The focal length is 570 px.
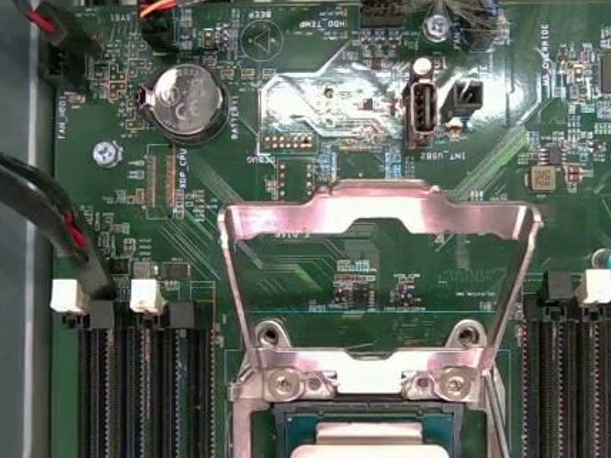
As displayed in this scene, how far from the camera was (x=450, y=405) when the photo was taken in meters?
0.148

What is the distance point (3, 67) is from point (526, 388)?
0.161m

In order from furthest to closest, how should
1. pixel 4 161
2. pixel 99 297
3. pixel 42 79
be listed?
pixel 42 79, pixel 99 297, pixel 4 161

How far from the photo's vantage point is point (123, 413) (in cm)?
15.7

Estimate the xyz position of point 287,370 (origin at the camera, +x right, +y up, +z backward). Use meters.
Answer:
(-0.005, -0.038, -0.152)

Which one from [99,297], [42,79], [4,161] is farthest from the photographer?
[42,79]

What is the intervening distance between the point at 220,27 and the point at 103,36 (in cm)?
3.4

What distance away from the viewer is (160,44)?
16.4 centimetres

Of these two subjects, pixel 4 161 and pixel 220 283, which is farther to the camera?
pixel 220 283

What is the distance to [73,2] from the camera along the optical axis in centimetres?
18.1

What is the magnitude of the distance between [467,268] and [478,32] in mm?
66

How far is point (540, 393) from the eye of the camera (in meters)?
0.148

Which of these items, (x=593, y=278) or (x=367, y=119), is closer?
(x=593, y=278)

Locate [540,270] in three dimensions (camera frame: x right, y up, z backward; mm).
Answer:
(65, -11, -153)

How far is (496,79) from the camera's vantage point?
160 mm

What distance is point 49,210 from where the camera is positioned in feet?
0.409

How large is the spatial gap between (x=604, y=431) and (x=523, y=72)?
10.2 centimetres

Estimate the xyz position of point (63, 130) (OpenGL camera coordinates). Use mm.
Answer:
(-69, 28, -168)

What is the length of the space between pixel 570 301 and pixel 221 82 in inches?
4.43

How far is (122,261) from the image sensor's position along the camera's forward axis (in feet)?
0.534

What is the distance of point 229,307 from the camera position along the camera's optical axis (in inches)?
6.28

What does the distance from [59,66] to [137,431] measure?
104mm
